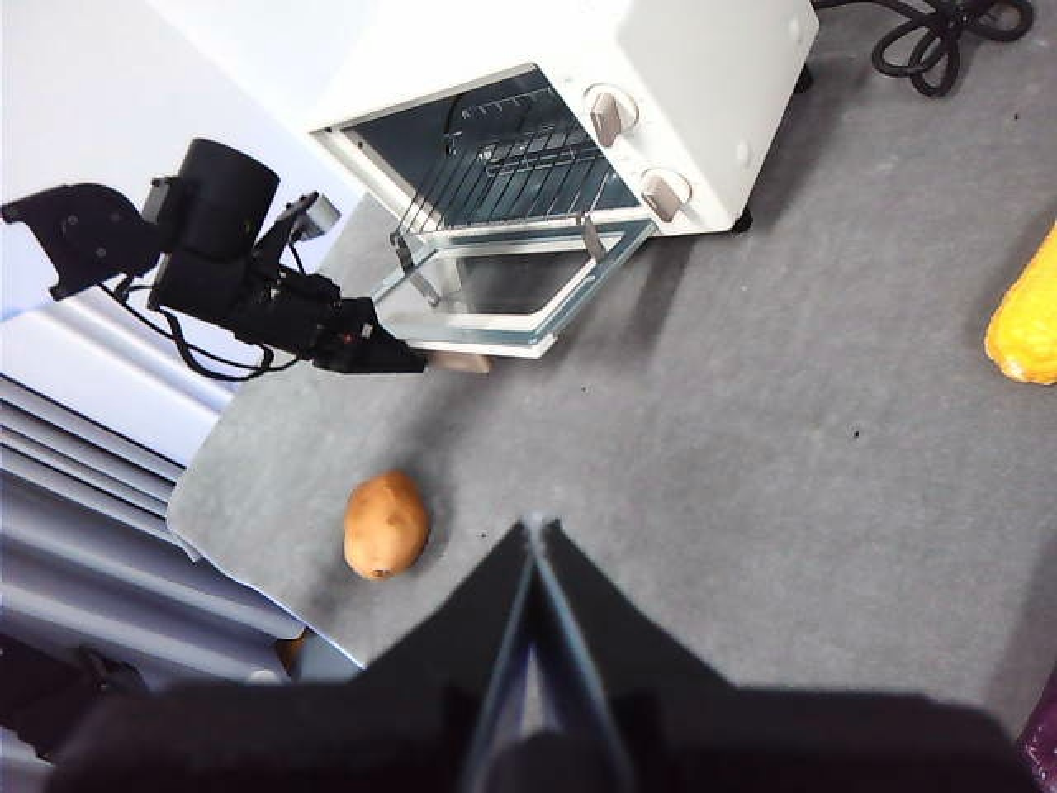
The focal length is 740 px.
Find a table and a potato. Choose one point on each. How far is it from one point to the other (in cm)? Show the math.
Table: pixel (793, 461), depth: about 44.6 cm
Potato: pixel (387, 526), depth: about 56.3 cm
Difference across the image: about 27.4 cm
Depth difference = 56.3 - 44.6 = 11.7 cm
Distance = sqrt(difference across the image^2 + depth difference^2) = sqrt(27.4^2 + 11.7^2) = 29.8 cm
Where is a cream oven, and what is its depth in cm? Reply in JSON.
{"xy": [663, 65], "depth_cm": 45.8}
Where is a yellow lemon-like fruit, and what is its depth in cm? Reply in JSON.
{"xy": [1023, 313], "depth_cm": 36.7}
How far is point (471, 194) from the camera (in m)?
0.728
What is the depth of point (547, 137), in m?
0.686
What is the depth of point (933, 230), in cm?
47.0
